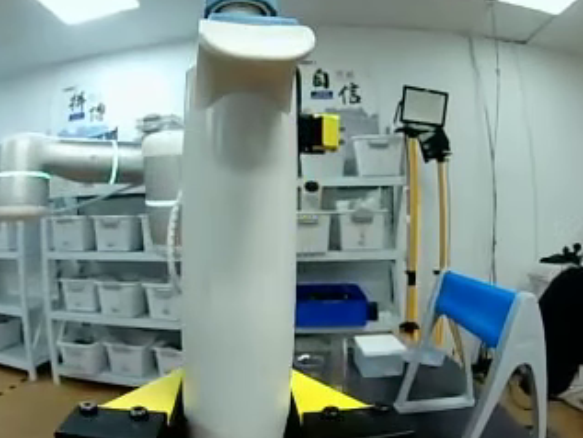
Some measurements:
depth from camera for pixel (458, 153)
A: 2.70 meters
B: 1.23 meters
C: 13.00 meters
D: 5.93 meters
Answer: A: 2.70 meters
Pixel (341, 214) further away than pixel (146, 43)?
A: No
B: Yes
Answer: A: No
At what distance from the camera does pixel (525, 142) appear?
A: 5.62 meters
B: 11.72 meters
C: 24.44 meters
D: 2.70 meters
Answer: D: 2.70 meters
